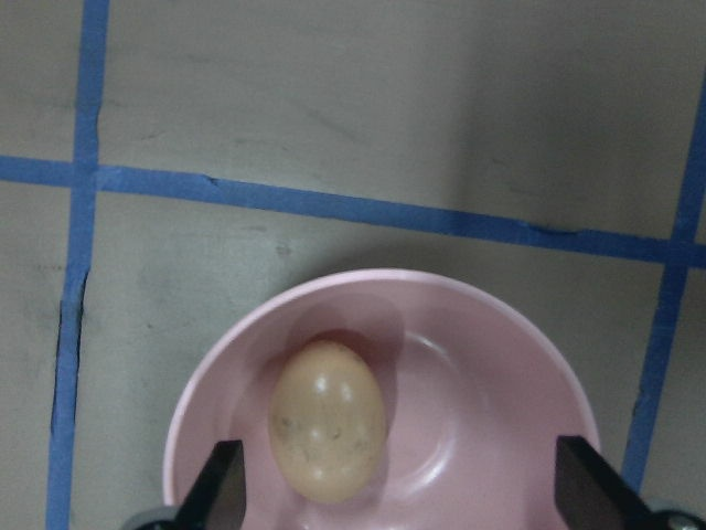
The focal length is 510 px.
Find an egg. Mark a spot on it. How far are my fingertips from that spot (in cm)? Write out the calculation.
Where the fingertips would meet: at (395, 450), depth ≈ 16.0 cm
Egg: at (327, 407), depth ≈ 17.4 cm
Ahead = object depth - fingertip depth = 17.4 - 16.0 = 1.4 cm
Right of the fingertips ≈ -2.2 cm
Down from the fingertips ≈ -1.0 cm
Straight-line distance = √(ahead² + right² + down²) = √(1.4² + (-2.2)² + (-1.0)²) = 2.8 cm
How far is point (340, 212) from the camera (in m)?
0.202
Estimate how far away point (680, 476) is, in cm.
21.5
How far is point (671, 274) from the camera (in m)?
0.205
